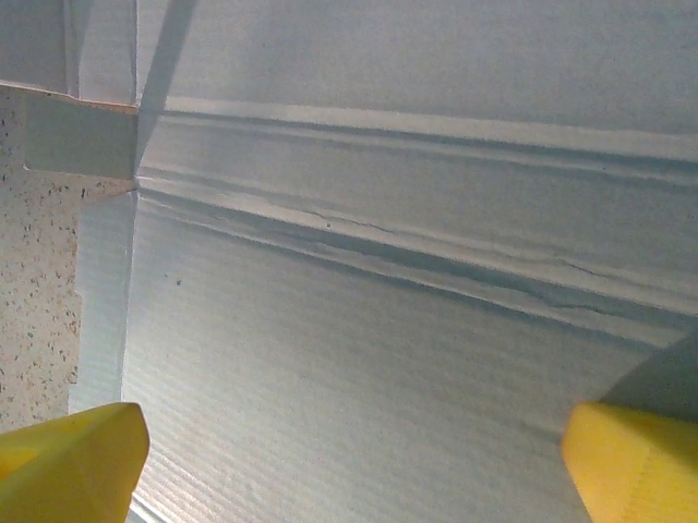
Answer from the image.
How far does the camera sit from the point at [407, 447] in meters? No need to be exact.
0.11 m.

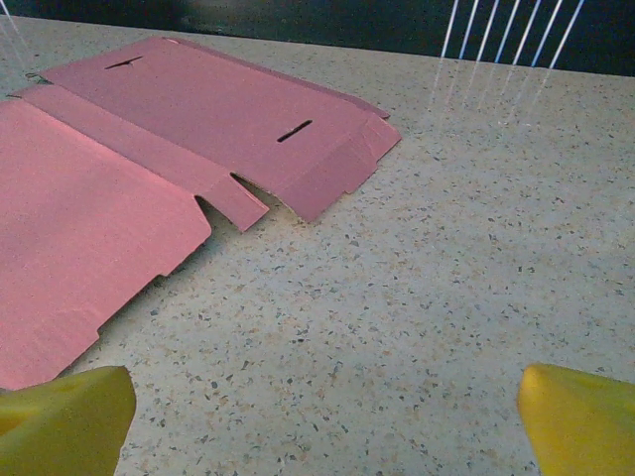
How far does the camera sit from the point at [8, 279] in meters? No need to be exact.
0.19 m.

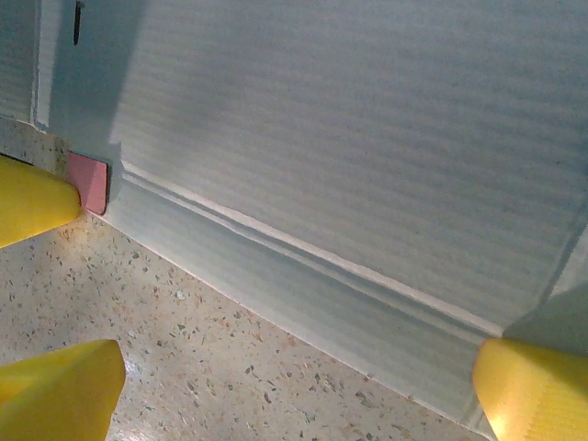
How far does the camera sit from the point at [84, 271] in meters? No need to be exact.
0.18 m.

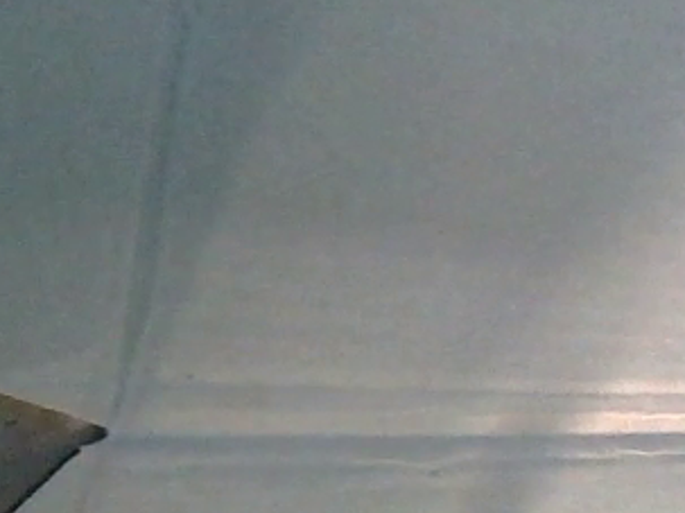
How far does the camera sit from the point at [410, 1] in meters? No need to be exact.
0.12 m.

